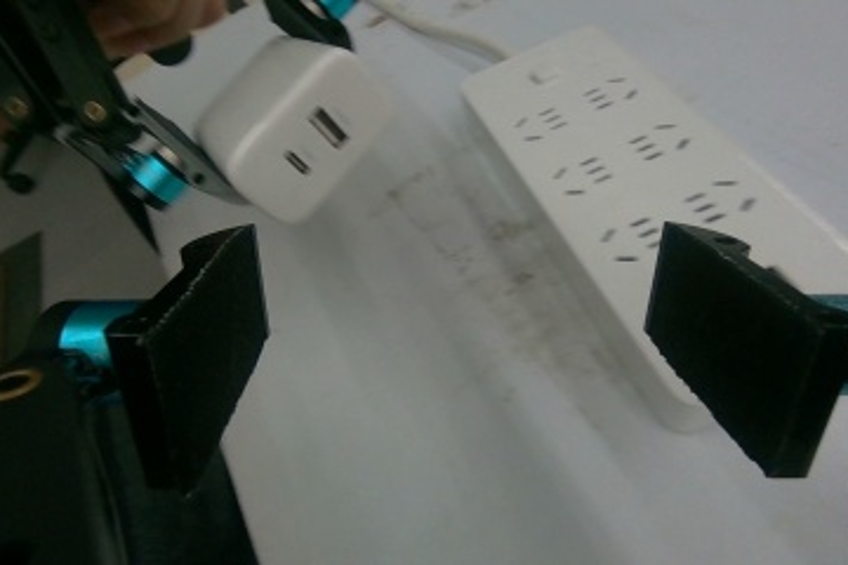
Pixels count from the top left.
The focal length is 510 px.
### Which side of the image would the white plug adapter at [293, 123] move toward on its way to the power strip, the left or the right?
Right

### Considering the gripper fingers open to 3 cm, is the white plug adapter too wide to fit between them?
Yes

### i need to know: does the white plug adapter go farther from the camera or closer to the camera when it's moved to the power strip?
Farther

